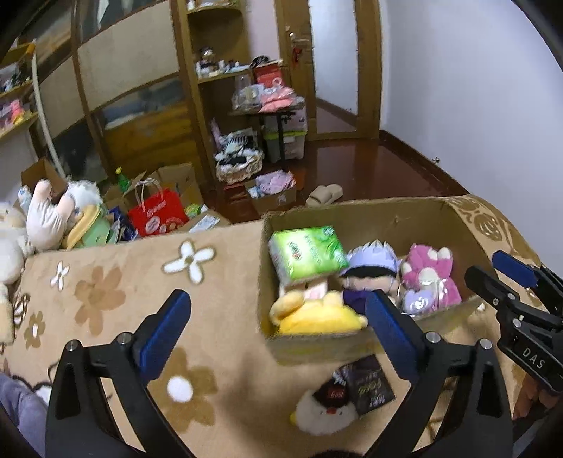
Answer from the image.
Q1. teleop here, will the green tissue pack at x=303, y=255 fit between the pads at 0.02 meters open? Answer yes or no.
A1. no

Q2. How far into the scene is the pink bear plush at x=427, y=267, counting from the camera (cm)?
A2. 23.0 centimeters or so.

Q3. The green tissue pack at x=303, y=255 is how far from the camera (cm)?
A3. It's roughly 20.8 centimeters from the lens.

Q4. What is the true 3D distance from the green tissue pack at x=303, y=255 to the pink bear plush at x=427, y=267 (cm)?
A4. Straight line: 17.0 centimeters.

